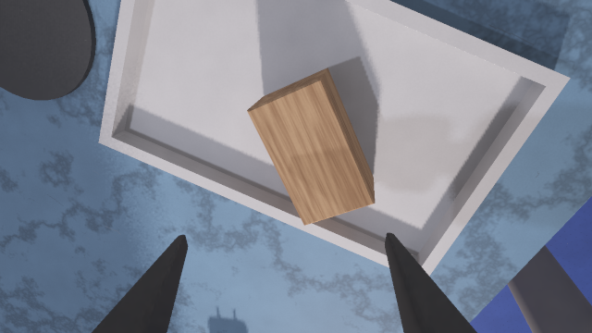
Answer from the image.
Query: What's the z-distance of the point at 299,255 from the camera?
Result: Roughly 0.247 m
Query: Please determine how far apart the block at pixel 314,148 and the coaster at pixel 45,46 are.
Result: Roughly 0.170 m
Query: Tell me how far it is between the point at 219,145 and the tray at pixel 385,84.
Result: Roughly 0.101 m
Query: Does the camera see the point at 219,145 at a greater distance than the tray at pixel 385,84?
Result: Yes
